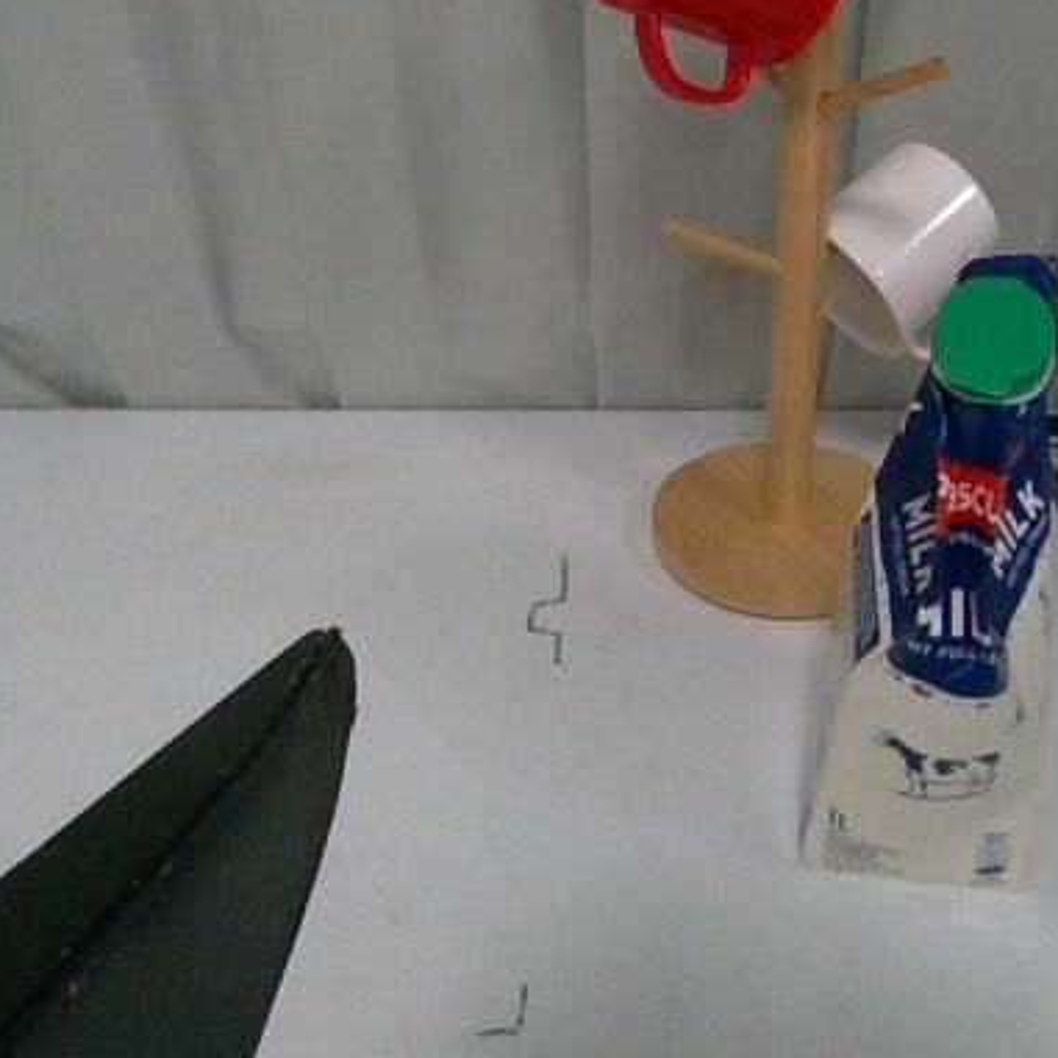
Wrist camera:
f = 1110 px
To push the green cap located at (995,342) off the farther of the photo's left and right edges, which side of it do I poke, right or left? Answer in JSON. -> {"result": "right"}
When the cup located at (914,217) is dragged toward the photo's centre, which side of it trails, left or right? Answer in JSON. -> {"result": "right"}
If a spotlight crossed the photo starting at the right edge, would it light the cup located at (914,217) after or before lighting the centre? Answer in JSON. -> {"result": "before"}
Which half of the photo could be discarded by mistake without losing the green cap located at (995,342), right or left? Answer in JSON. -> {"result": "left"}
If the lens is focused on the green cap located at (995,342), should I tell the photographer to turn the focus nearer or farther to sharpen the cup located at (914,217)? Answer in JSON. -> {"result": "farther"}
